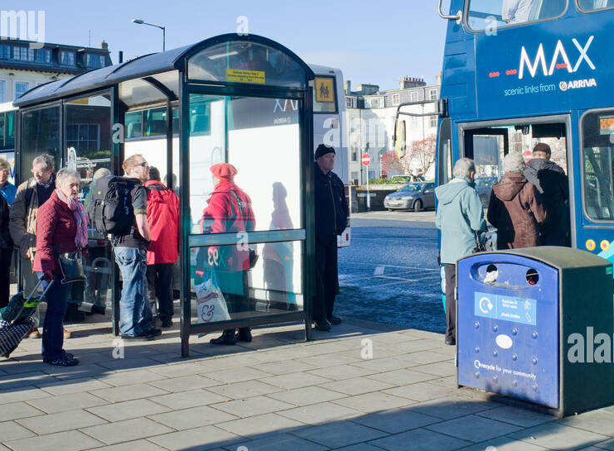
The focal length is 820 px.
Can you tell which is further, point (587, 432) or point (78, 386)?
point (78, 386)

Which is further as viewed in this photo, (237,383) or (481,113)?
(481,113)

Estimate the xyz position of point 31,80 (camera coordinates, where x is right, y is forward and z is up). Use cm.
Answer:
(-2222, 6760, 1180)

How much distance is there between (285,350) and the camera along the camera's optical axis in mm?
8395

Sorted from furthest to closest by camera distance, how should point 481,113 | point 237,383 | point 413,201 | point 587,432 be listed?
1. point 413,201
2. point 481,113
3. point 237,383
4. point 587,432

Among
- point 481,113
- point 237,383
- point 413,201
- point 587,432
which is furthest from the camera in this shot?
point 413,201

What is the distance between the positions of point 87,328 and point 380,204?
32101mm

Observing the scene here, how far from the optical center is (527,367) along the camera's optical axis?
5847 millimetres

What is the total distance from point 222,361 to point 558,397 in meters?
3.39

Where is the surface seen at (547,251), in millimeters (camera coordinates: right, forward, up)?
(1774, 5964, -191)

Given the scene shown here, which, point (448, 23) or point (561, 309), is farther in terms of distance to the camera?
point (448, 23)

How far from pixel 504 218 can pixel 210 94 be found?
3144 millimetres

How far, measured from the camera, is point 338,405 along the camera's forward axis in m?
6.18

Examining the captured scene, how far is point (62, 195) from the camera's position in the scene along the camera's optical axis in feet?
25.6

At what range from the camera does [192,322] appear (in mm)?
8358

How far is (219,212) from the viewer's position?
27.5 ft

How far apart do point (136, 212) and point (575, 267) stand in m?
4.86

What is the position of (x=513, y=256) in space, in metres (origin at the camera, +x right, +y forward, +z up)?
(1.49, 5.86, -0.23)

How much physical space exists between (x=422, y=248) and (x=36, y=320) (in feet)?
37.7

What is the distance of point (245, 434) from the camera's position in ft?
17.9

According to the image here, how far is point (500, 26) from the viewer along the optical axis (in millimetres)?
8001

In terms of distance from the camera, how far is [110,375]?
7.36 m

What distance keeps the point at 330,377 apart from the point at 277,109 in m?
3.22
